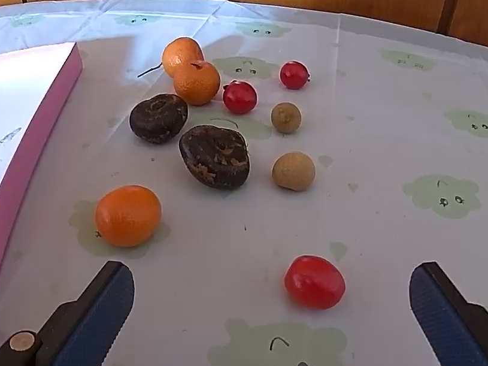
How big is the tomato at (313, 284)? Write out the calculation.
Real size ≈ 2.6 cm
Endpoints: (302, 305), (327, 261)
Size in pixels = √((327 − 302)² + (305 − 261)²) = 51 px
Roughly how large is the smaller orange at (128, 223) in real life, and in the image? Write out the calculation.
Real size ≈ 3.4 cm
Endpoints: (128, 185), (128, 247)
Size in pixels = 247 − 185 = 62 px
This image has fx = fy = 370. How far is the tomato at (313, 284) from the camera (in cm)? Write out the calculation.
Depth = focal length × real size / size in pixels = 370 × 2.6 / 51 = 18.9 cm
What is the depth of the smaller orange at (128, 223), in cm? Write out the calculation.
Depth = focal length × real size / size in pixels = 370 × 3.4 / 62 = 20.3 cm
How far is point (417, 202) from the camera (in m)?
0.245
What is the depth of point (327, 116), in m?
0.309
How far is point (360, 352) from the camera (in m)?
0.163
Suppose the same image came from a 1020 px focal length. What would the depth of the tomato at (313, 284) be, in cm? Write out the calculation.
Depth = focal length × real size / size in pixels = 1020 × 2.6 / 51 = 52.0 cm
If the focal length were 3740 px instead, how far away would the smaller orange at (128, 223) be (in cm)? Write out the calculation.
Depth = focal length × real size / size in pixels = 3740 × 3.4 / 62 = 205.1 cm
